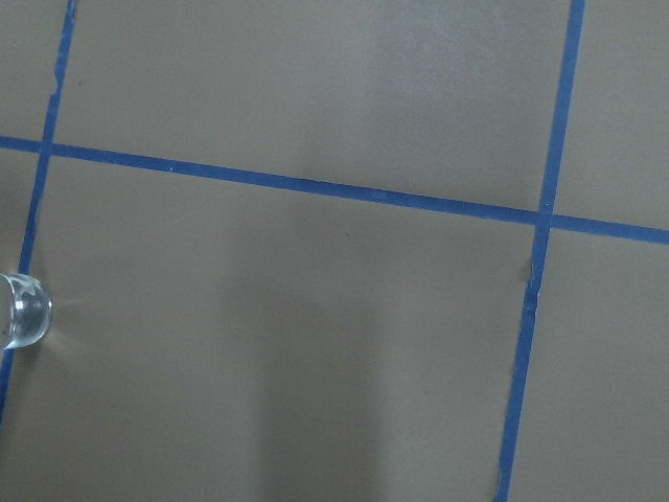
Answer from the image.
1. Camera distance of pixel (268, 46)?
38 centimeters.
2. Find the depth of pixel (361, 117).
37 centimeters.
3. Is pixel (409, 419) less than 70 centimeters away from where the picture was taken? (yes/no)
Yes.
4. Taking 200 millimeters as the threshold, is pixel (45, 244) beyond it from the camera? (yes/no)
Yes.
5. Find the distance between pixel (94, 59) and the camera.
40 centimeters.
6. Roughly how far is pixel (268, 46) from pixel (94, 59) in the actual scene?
15 centimeters.
